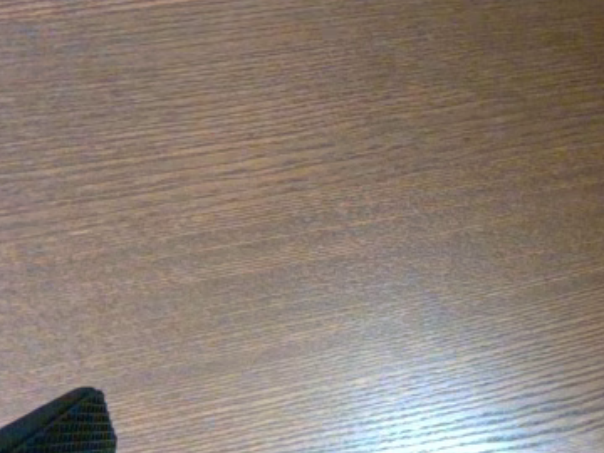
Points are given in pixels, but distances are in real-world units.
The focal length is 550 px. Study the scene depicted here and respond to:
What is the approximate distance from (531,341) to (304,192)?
0.155 m

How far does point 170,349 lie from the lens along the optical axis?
0.287 meters

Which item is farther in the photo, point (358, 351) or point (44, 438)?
point (358, 351)

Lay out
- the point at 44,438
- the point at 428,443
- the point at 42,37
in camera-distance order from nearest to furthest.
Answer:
the point at 44,438 → the point at 42,37 → the point at 428,443

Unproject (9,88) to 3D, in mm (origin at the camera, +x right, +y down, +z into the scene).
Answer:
(-139, -66, 277)

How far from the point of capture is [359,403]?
11.58 inches

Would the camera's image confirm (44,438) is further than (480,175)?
No

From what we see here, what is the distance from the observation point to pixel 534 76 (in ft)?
0.962

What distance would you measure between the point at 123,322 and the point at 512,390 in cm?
21.3

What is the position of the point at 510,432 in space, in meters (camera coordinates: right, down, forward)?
(0.120, 0.118, 0.300)

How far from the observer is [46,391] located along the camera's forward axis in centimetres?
28.4

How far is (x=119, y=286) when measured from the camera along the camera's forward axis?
28.4cm

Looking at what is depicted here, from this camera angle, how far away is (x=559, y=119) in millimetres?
295

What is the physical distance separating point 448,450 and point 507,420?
0.125ft

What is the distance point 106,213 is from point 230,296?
0.240 feet

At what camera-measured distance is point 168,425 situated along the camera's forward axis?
0.945 feet

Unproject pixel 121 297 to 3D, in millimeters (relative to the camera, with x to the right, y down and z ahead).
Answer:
(-88, 35, 284)

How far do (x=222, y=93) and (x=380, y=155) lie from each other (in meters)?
0.087

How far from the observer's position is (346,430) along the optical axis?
0.294 meters

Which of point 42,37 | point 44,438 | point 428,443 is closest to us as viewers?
point 44,438

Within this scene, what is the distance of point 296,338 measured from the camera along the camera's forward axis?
0.291 m

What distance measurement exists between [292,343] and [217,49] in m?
0.156

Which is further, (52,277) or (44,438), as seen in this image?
(52,277)
